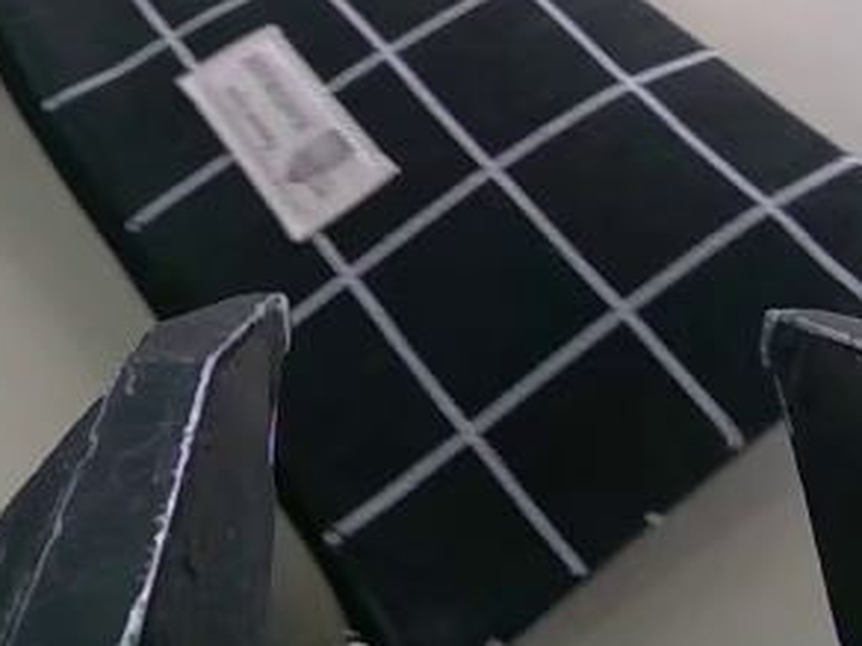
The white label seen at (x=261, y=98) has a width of 25 millimetres.
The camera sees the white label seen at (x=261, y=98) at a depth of 256 millimetres.
